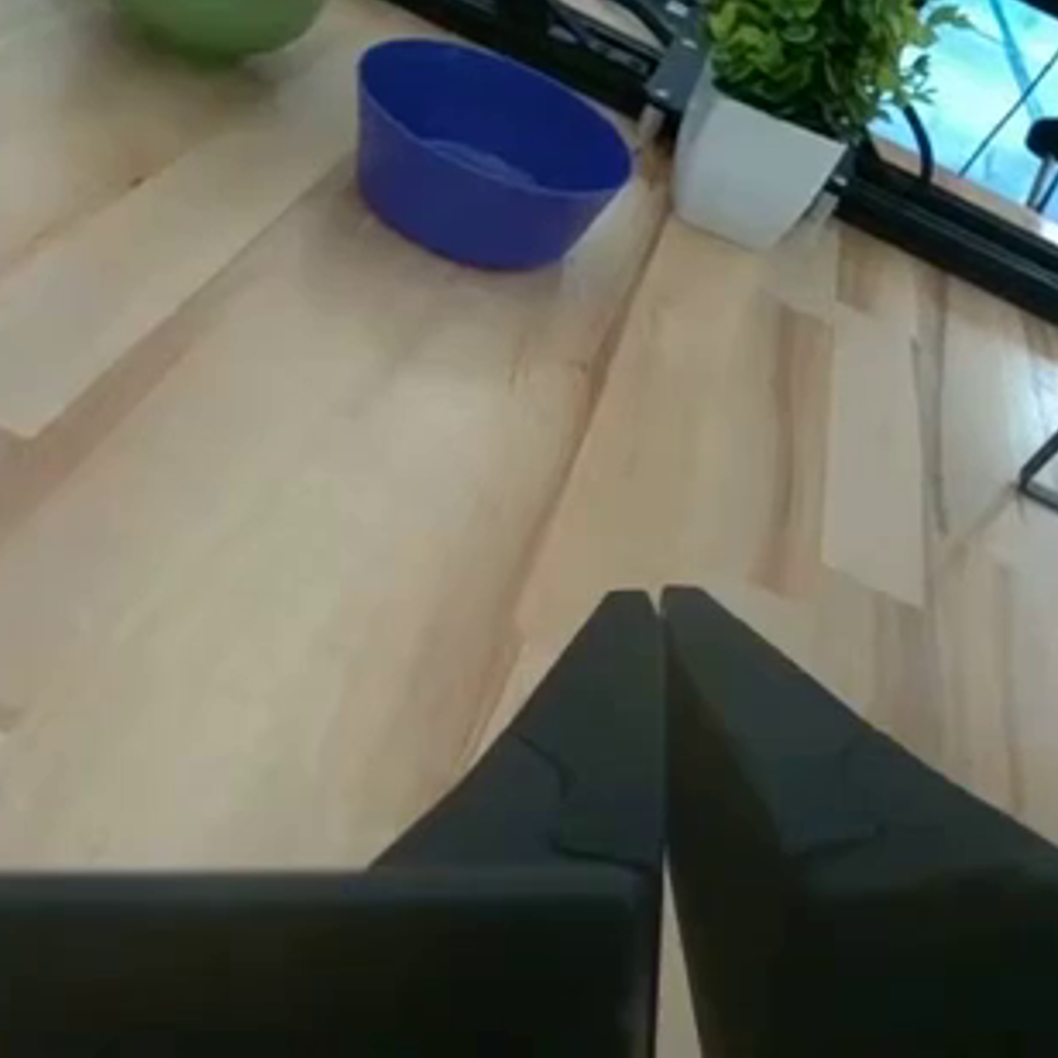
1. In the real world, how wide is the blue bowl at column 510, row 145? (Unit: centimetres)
9.9 cm
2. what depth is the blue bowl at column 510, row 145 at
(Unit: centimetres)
50.7 cm
